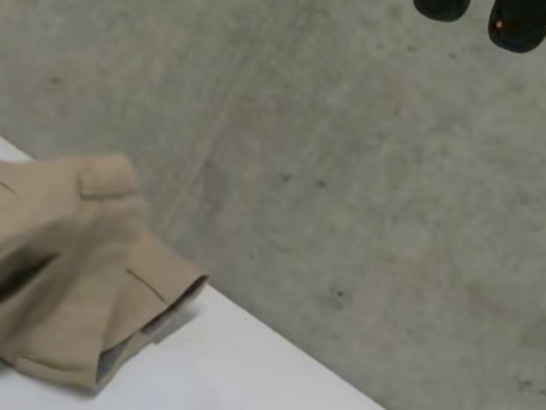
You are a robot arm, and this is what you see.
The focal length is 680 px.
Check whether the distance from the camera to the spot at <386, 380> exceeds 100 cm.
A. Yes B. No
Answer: B
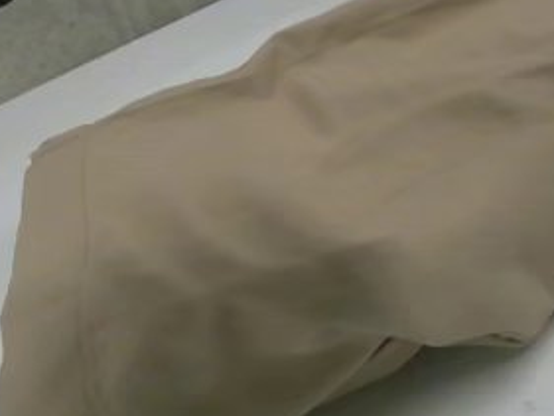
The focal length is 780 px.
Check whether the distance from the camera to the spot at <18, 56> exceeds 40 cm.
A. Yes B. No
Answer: A
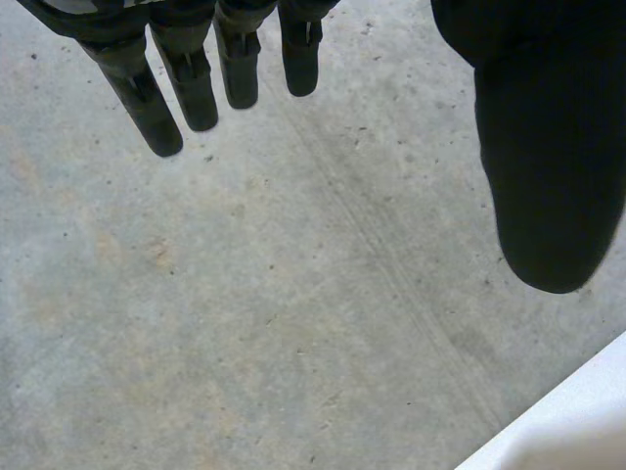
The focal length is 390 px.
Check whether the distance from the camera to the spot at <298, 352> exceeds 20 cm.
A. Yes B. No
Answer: A
